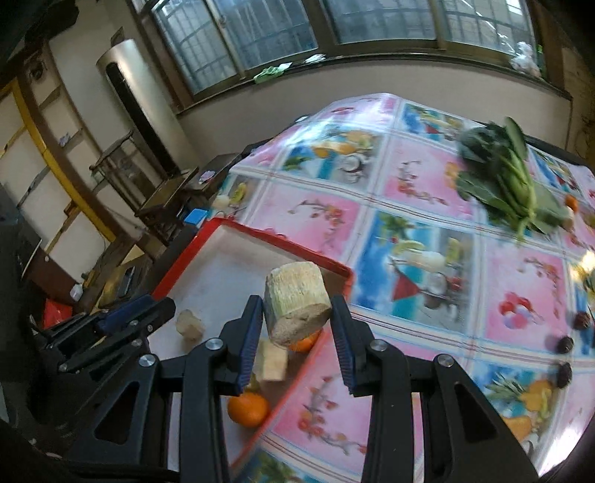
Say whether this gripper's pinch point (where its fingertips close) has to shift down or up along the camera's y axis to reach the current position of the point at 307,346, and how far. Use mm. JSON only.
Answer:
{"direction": "down", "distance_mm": 40}

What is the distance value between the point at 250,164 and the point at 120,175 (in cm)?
136.5

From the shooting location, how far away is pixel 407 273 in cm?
19.6

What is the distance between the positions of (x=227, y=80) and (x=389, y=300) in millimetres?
1637

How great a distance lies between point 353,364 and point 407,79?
1116 mm

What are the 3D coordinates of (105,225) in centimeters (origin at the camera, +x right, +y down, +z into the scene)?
(-146.6, -14.8, 131.5)

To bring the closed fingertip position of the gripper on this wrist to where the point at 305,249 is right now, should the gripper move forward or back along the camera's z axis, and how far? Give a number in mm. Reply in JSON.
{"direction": "forward", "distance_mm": 82}

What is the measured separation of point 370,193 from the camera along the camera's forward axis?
0.26m

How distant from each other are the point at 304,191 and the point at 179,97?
1.75m

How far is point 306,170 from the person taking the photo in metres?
0.29

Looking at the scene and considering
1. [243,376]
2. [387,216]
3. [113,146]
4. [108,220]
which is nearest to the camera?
[243,376]

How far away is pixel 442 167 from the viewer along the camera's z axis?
0.25 meters

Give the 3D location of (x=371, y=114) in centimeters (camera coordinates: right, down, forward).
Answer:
(12.7, -21.5, 31.9)

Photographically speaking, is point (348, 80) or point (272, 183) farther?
point (348, 80)

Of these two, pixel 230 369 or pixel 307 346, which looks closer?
pixel 230 369

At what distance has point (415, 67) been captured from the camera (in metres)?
0.66

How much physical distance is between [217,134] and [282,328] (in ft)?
5.57

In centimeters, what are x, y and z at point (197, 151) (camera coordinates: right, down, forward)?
(-80.7, -77.6, 166.7)

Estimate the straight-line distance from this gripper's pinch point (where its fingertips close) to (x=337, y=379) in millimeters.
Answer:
84

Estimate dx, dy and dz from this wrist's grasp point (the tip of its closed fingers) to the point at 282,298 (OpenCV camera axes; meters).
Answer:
(-0.007, -0.012, -0.027)

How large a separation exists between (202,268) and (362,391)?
244 millimetres

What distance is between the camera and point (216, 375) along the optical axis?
0.208 ft

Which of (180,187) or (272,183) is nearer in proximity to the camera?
(272,183)

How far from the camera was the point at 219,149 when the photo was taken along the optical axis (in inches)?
61.60

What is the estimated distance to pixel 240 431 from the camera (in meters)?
0.14

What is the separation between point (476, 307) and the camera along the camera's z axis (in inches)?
5.89

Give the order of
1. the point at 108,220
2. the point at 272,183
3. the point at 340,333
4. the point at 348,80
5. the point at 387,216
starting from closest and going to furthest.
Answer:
the point at 340,333
the point at 387,216
the point at 272,183
the point at 348,80
the point at 108,220
